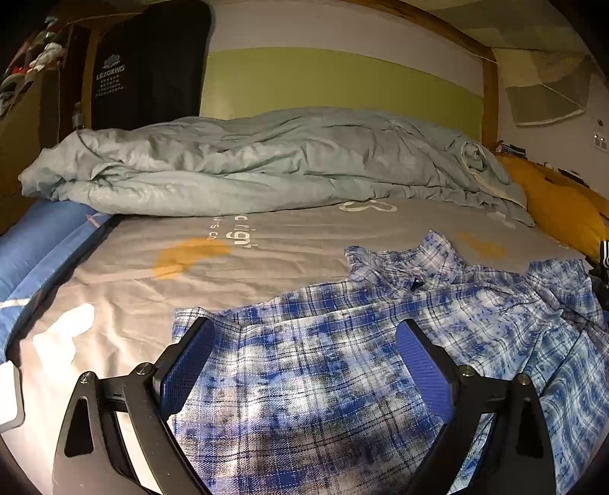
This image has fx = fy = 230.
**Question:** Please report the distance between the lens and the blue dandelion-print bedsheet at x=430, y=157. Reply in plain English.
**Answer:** I can't see the blue dandelion-print bedsheet here.

**Question:** Where in the image can you see the crumpled grey-green duvet?
**Answer:** x=247, y=168

**Question:** How long would a straight line from the point at x=369, y=253 to the grey bedsheet at x=266, y=244 be? Reply in plain English.
**Answer:** It's about 17.3 centimeters.

